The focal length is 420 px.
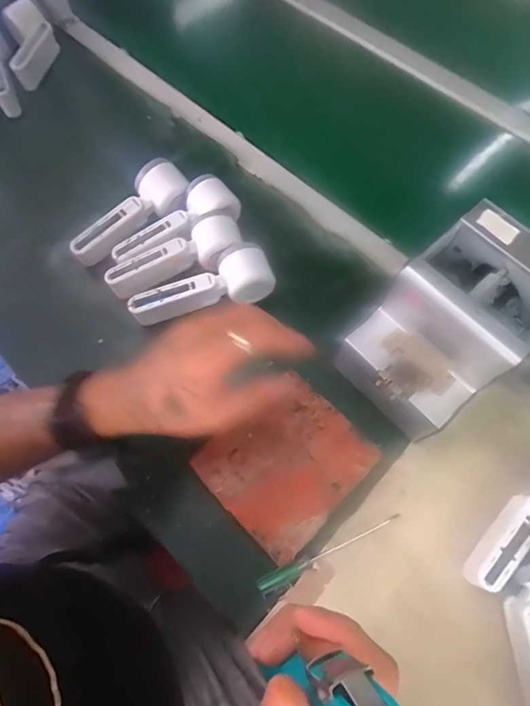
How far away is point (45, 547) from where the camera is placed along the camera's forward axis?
0.505m

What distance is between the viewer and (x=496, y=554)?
374 mm

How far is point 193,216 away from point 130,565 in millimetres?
451

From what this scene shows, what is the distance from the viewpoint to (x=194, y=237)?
1.625 ft

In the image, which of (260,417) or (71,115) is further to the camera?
(71,115)

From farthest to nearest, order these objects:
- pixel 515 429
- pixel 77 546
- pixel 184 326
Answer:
pixel 77 546 → pixel 515 429 → pixel 184 326

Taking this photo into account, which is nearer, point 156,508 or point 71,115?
point 156,508

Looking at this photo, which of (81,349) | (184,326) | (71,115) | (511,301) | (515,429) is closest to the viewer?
(184,326)

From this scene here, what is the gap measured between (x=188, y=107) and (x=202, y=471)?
1.658 ft

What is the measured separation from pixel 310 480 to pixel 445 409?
145mm

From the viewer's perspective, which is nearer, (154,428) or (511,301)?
(154,428)

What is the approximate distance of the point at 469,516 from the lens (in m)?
0.421

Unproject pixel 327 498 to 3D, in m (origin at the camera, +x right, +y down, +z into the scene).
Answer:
(0.060, 0.138, 0.394)

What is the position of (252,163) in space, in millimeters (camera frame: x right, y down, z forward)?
(-18, -265, 581)

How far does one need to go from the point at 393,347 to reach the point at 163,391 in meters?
0.223

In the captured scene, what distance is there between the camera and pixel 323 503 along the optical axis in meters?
0.392

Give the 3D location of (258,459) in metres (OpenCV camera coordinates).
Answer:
(-0.006, 0.104, 0.408)

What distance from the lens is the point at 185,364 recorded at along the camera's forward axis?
0.312m

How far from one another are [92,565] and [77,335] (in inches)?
11.74

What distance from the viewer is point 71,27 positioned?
0.599 meters

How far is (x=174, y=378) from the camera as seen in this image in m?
0.315

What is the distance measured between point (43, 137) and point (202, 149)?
12.37 inches

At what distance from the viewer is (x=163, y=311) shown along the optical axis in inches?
18.67
